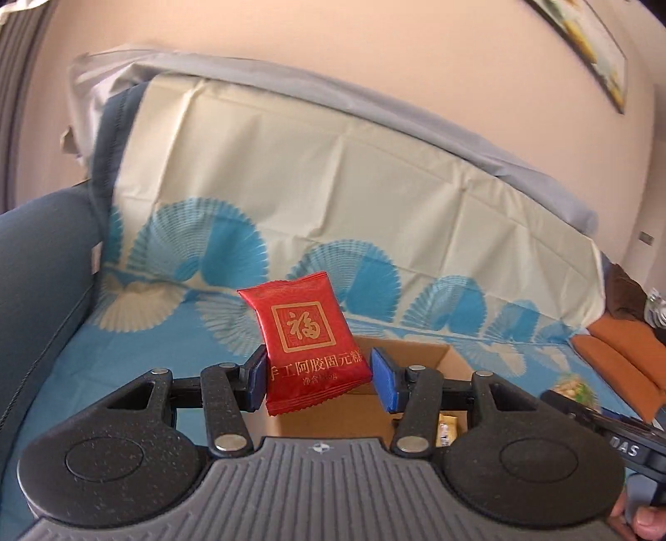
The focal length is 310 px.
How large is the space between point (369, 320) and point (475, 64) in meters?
0.809

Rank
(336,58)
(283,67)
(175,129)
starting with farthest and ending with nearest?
1. (336,58)
2. (283,67)
3. (175,129)

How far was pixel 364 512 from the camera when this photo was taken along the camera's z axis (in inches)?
1.63

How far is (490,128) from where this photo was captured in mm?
766

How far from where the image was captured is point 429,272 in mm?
688

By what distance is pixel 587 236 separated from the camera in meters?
0.925

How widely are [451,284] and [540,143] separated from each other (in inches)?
26.70

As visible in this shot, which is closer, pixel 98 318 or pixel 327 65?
pixel 98 318

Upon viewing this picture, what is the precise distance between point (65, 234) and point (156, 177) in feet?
0.633

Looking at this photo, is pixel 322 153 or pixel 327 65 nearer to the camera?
pixel 322 153

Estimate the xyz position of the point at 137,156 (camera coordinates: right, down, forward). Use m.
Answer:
(-0.336, -0.220, 0.457)

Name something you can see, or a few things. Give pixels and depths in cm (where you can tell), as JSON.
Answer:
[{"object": "dark blue armrest", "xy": [37, 258]}, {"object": "open cardboard box", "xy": [421, 357], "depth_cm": 42.4}, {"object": "yellow packet", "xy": [445, 428]}, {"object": "red snack packet", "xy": [310, 343], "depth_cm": 14.2}]

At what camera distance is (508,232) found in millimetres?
735

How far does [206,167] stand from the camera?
0.500 m

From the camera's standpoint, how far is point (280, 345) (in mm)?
138

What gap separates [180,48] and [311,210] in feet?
1.723

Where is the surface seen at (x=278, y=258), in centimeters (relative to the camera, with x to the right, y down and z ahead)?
(-8.4, -3.7, 57.5)

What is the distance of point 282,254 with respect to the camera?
1.890ft
